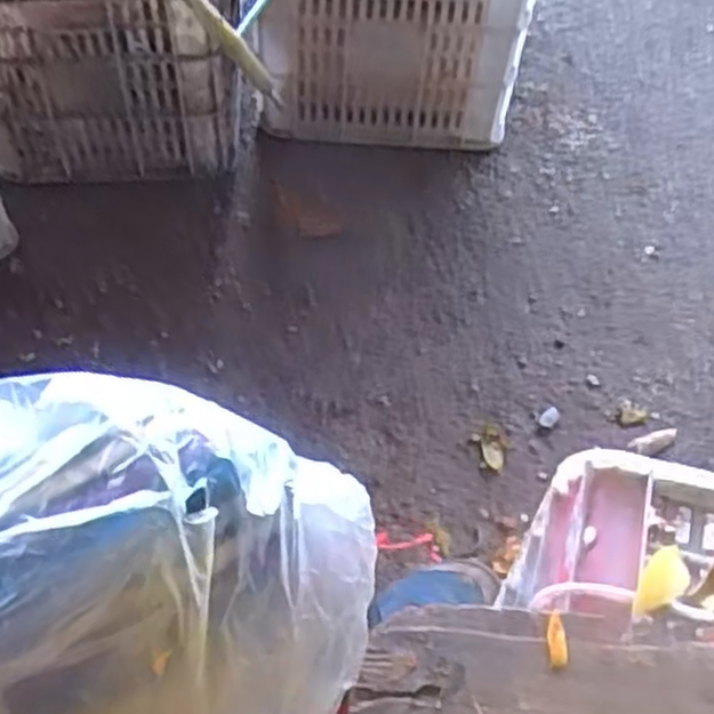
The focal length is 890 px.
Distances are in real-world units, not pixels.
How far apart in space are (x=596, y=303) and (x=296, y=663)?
82.1cm

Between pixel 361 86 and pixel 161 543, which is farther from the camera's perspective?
pixel 361 86

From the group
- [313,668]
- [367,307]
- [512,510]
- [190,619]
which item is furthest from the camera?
[367,307]

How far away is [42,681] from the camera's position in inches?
14.42

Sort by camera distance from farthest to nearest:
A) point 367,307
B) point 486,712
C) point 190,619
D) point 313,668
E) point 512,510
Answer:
point 367,307
point 512,510
point 486,712
point 313,668
point 190,619

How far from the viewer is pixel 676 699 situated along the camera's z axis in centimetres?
46.0

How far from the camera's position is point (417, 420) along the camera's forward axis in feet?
3.289

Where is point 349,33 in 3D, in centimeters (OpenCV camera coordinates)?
(-1.3, -38.2, 112.1)

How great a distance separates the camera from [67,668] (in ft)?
1.195

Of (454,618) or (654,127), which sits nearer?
(454,618)

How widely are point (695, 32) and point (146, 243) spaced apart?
0.938 metres

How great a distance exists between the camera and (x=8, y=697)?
36.7 centimetres

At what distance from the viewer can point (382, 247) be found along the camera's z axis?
114.2cm

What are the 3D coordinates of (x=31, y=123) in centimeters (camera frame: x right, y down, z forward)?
(-39.6, -27.8, 109.3)

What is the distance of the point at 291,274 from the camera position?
3.635 ft

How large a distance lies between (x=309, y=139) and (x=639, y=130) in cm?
47.4

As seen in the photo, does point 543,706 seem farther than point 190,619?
Yes

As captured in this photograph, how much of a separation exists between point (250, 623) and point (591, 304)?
83.1 centimetres

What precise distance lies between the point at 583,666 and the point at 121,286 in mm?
814

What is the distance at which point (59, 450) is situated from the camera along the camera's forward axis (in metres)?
0.389

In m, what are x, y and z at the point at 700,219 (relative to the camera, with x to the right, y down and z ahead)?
(0.451, -0.174, 1.236)

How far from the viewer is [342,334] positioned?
42.03 inches

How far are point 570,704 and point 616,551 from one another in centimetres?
11.5
